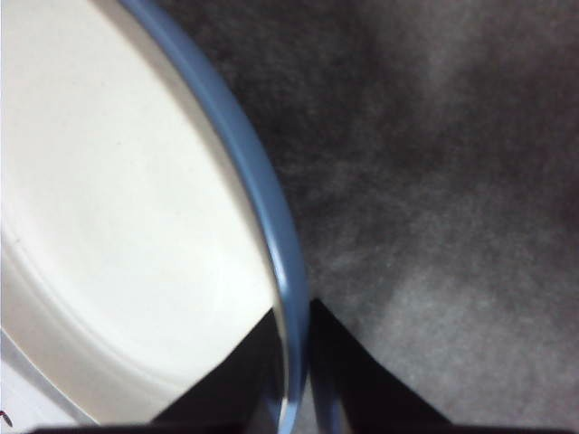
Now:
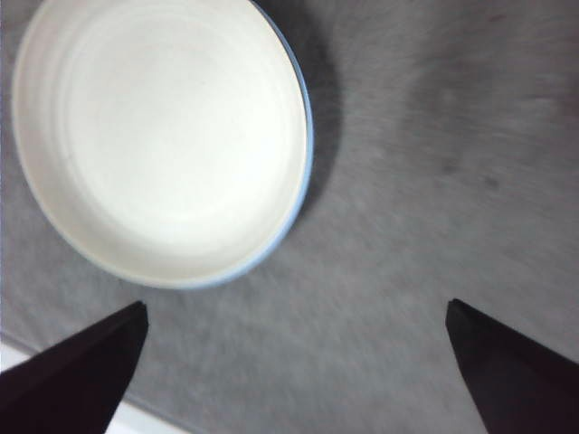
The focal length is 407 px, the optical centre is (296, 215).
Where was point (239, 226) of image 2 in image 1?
hidden
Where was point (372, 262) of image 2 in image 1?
out of view
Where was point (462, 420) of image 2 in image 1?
out of view
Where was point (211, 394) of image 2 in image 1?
out of view
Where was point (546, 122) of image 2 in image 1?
out of view
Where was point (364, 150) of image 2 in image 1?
[455, 298]
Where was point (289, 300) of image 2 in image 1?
out of view
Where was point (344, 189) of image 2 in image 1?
[414, 353]
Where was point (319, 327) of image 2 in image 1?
out of view
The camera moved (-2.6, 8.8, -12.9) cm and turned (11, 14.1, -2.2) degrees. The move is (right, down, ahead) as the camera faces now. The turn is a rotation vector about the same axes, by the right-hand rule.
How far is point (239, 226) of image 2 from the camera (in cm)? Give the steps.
In image 1: hidden, so can't triangulate
Estimated depth ≈ 27.3 cm
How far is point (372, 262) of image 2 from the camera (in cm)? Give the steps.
In image 1: out of view, so can't triangulate
Estimated depth ≈ 26.1 cm
